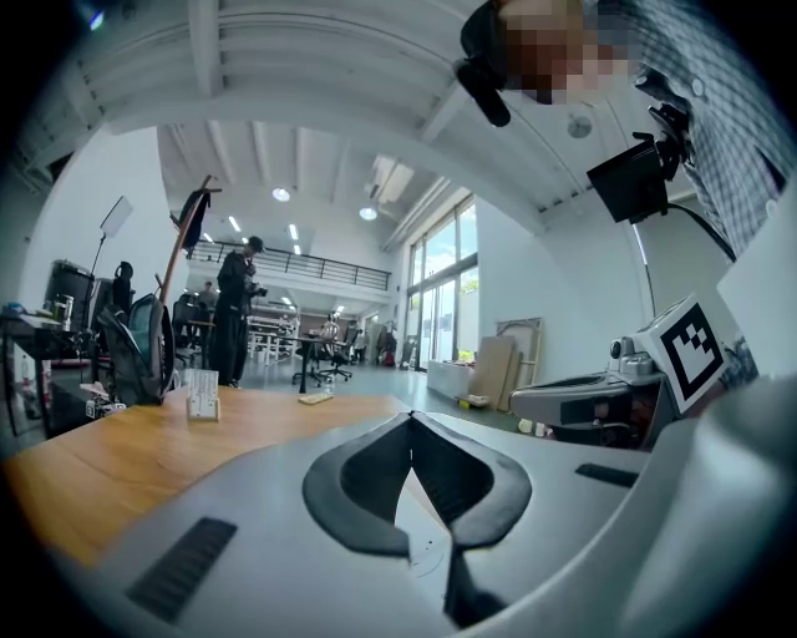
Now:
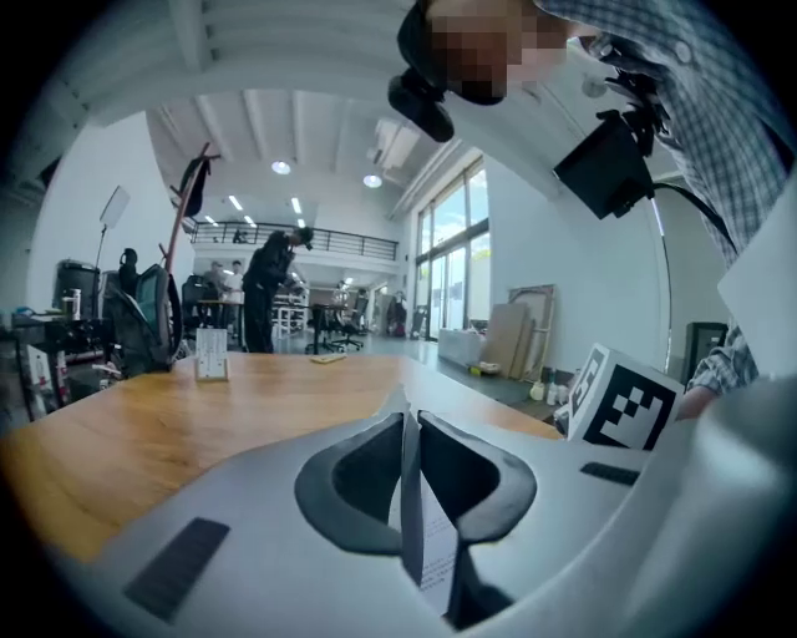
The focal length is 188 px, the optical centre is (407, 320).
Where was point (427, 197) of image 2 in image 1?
[420, 231]
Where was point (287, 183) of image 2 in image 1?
[285, 210]
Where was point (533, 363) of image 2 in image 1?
[521, 395]
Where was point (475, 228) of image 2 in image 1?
[464, 262]
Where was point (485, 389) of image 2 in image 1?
[474, 420]
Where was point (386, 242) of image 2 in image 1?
[379, 272]
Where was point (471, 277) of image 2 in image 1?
[460, 309]
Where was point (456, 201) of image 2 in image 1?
[447, 234]
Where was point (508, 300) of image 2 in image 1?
[496, 333]
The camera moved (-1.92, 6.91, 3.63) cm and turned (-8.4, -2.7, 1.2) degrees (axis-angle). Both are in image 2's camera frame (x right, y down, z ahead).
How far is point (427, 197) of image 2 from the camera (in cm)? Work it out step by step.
Same point in image 1: (420, 231)
Lens distortion: too large to triangulate
Depth by eye ≈ 458.7 cm
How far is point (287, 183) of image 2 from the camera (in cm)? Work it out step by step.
Same point in image 1: (285, 210)
Lens distortion: too large to triangulate
Depth by eye ≈ 417.3 cm
